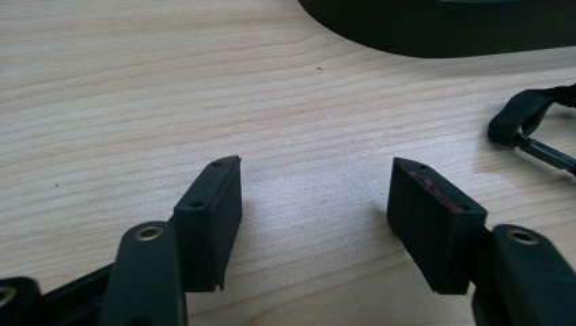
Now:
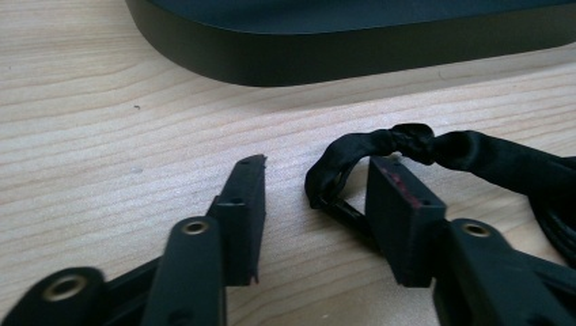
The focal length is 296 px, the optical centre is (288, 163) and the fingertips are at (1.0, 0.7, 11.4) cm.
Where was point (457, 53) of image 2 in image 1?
out of view
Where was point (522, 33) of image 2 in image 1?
out of view
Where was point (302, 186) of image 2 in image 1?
[480, 137]
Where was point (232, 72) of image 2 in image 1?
[402, 42]
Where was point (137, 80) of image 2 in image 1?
[315, 49]
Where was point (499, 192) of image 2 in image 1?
out of view
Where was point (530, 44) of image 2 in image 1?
out of view
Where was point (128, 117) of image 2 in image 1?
[314, 76]
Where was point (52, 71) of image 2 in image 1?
[244, 40]
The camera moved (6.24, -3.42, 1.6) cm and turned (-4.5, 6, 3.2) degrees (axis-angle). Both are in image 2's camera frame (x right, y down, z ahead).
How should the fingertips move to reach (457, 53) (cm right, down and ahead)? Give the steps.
In image 1: out of view, so can't triangulate
Depth ≈ 14.4 cm
Right of the camera = (x − centre x) × depth ÷ focal length = (457 − 288) × 14.4 ÷ 296 = 8.2 cm
Down from the camera = (y − centre y) × depth ÷ focal length = (53 − 163) × 14.4 ÷ 296 = -5.4 cm
Offset = (right, down, depth) − fingertips = (8.2, -5.4, 14.4) − (1.0, 0.7, 11.4) = (7.2, -6.1, 3.0) cm
Is that point where the fingertips would close? no
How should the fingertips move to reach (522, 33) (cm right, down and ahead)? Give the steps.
In image 1: out of view, so can't triangulate
Depth ≈ 14.2 cm
Right of the camera ≈ 11.4 cm
Down from the camera ≈ -6.3 cm
Offset = (right, down, depth) − fingertips = (11.4, -6.3, 14.2) − (1.0, 0.7, 11.4) = (10.4, -7.0, 2.8) cm
Is that point where the fingertips would close? no
